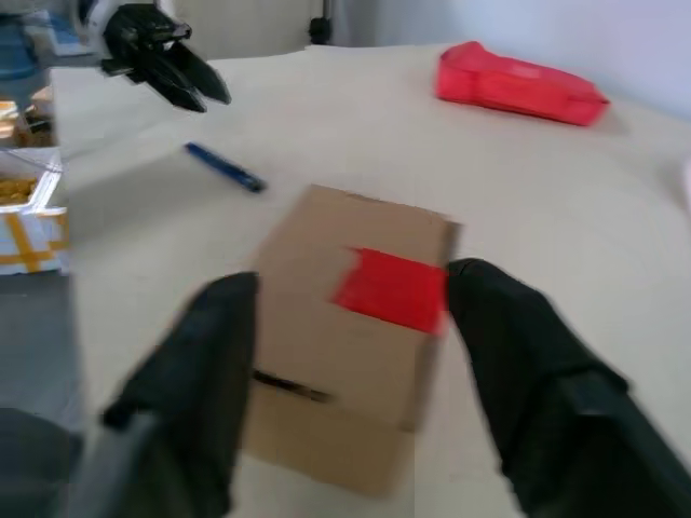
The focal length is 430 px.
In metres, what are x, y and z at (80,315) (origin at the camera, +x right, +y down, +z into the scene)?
(-0.161, 0.040, 0.262)

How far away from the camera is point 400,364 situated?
0.536 ft

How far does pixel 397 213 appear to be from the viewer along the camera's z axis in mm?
255

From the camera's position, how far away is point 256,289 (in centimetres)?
9.5

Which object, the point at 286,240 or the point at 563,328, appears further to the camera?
the point at 286,240

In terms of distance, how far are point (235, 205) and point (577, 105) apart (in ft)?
1.620

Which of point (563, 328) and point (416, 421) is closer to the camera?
point (563, 328)

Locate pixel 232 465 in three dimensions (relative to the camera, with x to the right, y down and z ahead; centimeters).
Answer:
(-2.0, 4.1, 8.1)

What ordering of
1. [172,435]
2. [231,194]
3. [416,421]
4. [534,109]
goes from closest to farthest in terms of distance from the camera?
1. [172,435]
2. [416,421]
3. [231,194]
4. [534,109]

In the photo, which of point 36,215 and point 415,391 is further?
point 36,215

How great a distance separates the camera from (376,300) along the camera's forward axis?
193 millimetres

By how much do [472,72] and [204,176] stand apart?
408mm

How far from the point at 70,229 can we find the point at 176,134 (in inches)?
7.18

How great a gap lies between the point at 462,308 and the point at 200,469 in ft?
0.198

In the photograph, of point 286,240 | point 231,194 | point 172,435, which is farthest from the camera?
point 231,194

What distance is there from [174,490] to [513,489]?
5.8 centimetres

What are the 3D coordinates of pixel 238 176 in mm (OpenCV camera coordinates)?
(-92, -70, 390)

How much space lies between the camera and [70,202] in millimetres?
356

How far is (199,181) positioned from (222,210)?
2.21 inches

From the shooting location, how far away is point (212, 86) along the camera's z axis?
38.2 centimetres

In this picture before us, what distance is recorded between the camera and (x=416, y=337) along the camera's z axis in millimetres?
175

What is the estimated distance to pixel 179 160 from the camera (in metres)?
0.423

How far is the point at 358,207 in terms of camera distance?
25.8 centimetres
